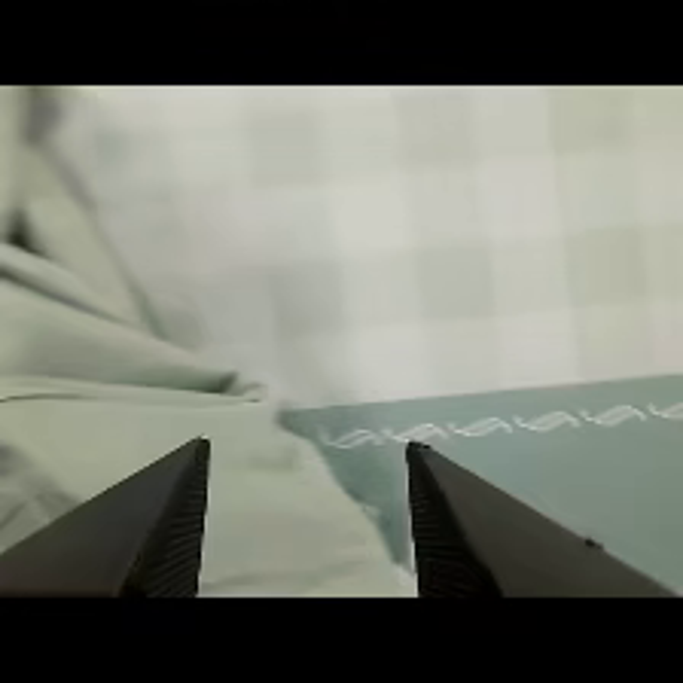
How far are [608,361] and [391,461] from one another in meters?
0.12

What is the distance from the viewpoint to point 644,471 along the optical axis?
0.38m

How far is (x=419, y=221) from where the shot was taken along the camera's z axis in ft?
1.25

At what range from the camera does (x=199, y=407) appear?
39.0 centimetres

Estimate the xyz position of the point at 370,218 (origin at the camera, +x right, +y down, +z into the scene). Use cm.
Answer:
(2.7, -7.0, 38.0)

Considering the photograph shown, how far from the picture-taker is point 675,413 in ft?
1.25

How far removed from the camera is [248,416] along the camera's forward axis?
393 mm

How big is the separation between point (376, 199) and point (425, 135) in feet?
0.13

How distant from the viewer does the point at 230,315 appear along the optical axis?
15.33 inches

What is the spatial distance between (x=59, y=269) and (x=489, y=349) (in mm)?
228

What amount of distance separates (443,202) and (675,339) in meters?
0.14

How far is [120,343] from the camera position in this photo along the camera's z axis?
0.39m

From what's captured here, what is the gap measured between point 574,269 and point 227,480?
0.702ft

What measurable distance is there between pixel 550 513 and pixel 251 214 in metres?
0.22

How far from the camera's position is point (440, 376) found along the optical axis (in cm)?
38.6

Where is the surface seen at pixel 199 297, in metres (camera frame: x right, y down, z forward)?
(-0.063, -0.030, 0.389)

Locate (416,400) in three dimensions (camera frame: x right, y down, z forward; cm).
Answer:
(5.2, 2.5, 38.8)

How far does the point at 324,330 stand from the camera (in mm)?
387
